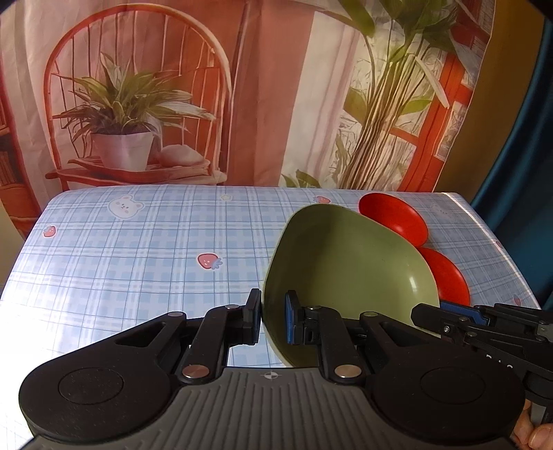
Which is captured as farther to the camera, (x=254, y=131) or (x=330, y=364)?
(x=254, y=131)

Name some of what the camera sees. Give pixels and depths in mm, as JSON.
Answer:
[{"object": "green plate", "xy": [345, 263], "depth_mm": 204}, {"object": "printed curtain", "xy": [242, 86], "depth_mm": 401}]

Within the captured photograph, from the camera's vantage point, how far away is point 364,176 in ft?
1.848

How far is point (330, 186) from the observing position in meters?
0.581

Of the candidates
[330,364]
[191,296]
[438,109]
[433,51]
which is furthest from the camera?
[438,109]

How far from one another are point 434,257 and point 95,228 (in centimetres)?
49.5

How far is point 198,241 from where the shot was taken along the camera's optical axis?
339 mm

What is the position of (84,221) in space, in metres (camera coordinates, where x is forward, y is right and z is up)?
(0.329, -0.293, 0.018)

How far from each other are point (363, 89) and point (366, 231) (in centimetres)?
35.3

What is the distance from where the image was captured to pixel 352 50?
35.8 centimetres

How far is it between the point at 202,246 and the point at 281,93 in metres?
0.304

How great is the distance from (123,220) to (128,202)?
45 millimetres

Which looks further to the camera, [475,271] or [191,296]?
[475,271]

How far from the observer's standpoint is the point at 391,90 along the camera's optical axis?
1.334 feet

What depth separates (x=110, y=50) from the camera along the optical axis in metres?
0.301

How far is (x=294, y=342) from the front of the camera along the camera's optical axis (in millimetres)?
104

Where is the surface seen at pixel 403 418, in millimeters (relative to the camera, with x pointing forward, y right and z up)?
(39, 28, -39)

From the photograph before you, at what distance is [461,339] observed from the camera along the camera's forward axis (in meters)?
0.124
